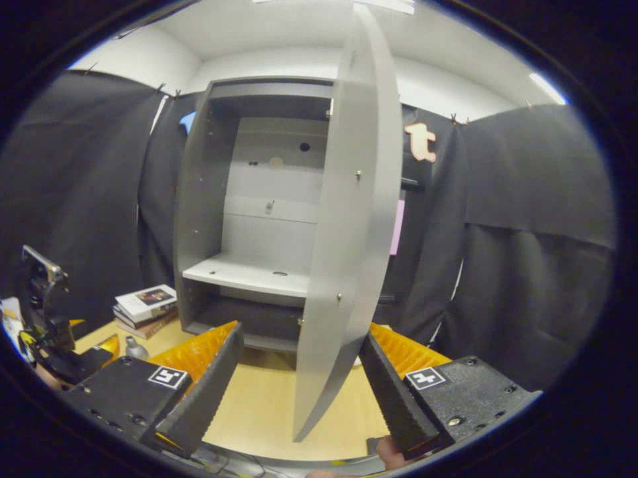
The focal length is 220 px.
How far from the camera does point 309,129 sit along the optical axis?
0.75 metres

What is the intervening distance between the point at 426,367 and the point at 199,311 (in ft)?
2.33

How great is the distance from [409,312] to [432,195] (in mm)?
729

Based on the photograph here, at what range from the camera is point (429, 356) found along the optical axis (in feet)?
0.28

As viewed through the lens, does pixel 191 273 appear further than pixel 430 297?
No

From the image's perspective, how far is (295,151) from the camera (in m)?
0.79

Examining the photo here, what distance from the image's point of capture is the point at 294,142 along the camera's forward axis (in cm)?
77.4

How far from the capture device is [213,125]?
1.631ft

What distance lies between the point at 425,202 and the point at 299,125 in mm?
741

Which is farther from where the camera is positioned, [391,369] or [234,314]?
[234,314]

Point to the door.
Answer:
[346, 225]

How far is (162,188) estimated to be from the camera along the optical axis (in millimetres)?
855

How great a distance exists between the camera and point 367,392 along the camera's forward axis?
454 millimetres

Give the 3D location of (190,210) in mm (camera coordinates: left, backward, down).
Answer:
(346, -497, -90)

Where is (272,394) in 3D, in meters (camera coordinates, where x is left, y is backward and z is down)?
(0.111, -0.421, 0.476)

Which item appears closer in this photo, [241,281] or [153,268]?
[241,281]

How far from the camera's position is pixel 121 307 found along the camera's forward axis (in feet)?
1.53

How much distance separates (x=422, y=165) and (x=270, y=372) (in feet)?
4.05
